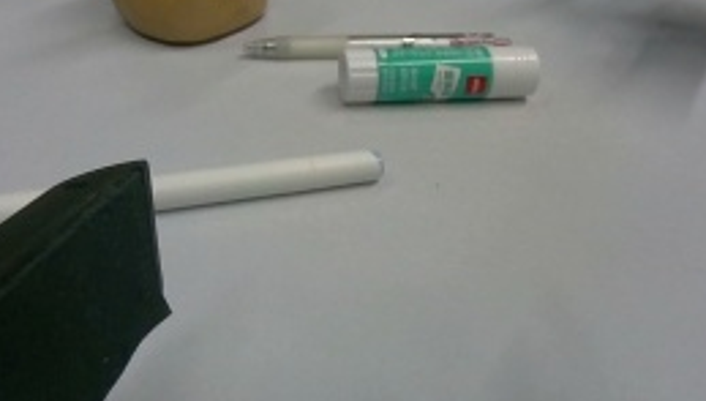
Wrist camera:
Checking: how far is pixel (426, 61) from the white pen located at (224, 184)? Answer: 11.3 centimeters
which is nearer, the white pen located at (224, 184) or pixel (284, 83) Answer: the white pen located at (224, 184)
Pixel (284, 83) and pixel (260, 83): distance? Answer: 1.2 centimeters
depth of pixel (611, 323) Answer: 19.0 centimeters
depth from camera for pixel (641, 181) Answer: 24.9 centimeters
Let me check the distance from pixel (361, 271) to pixel (611, 323). Answer: 8.4 centimeters
From the camera, how far is pixel (260, 83)? Answer: 29.0 centimeters
Tell me the distance from the viewpoint to pixel (426, 61). Answer: 27.1 centimeters
